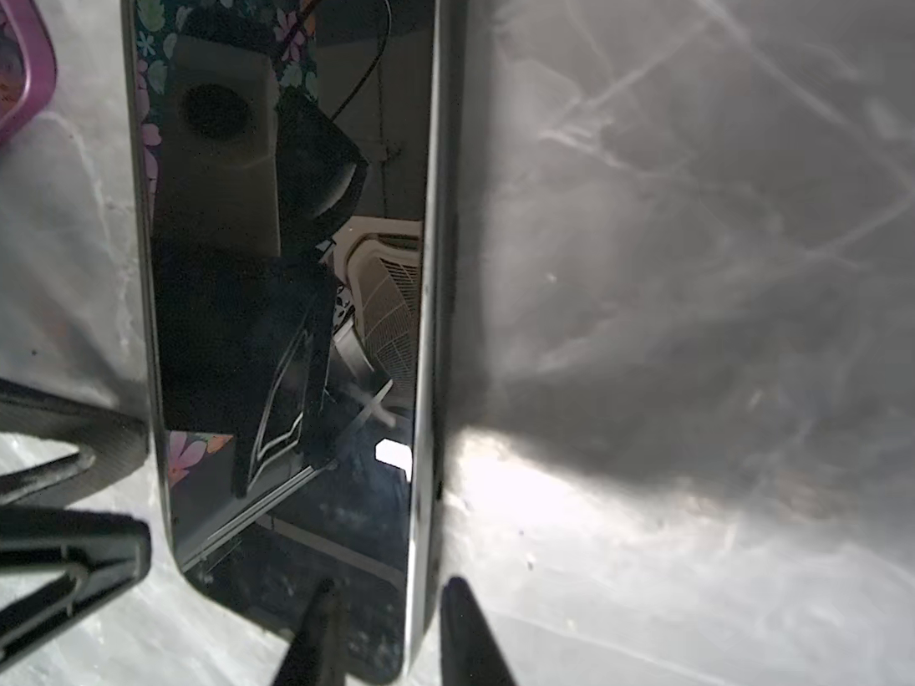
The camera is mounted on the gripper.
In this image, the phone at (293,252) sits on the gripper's left.
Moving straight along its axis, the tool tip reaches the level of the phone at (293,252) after 4.5 cm.
